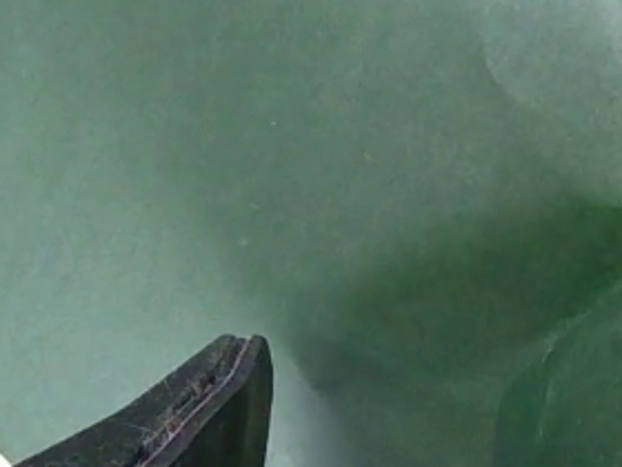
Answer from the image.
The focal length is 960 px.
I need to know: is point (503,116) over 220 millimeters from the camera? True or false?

false

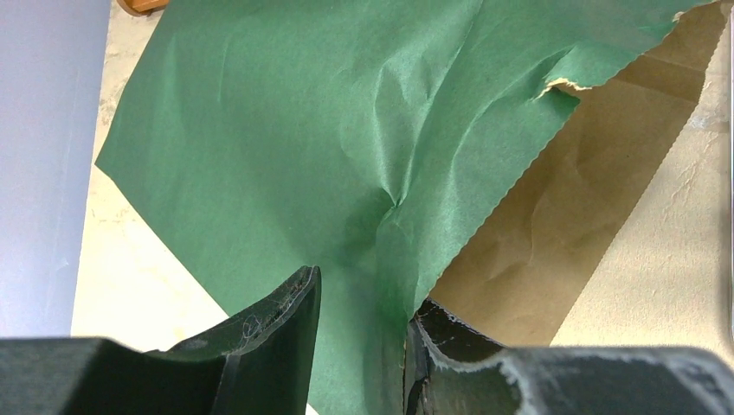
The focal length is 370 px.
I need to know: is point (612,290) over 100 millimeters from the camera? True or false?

true

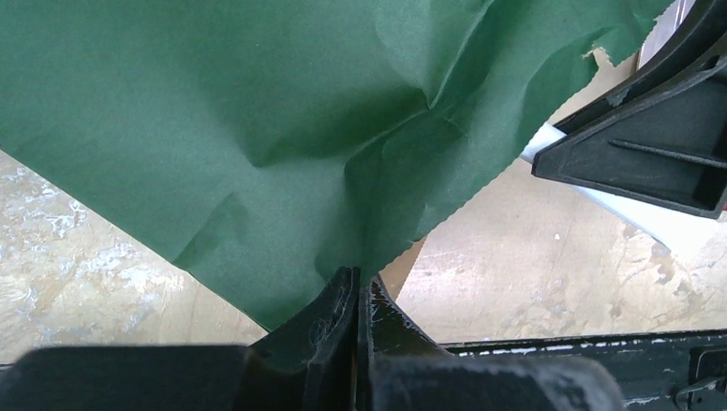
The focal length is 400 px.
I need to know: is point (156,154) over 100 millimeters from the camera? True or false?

true

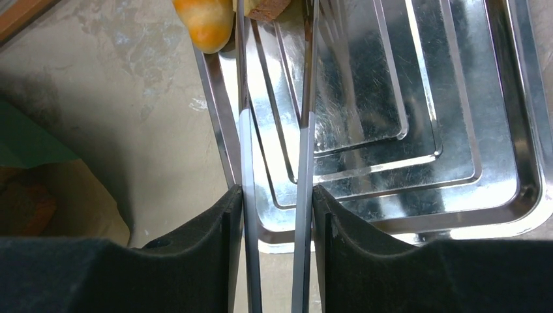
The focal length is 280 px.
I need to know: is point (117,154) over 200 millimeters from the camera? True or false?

true

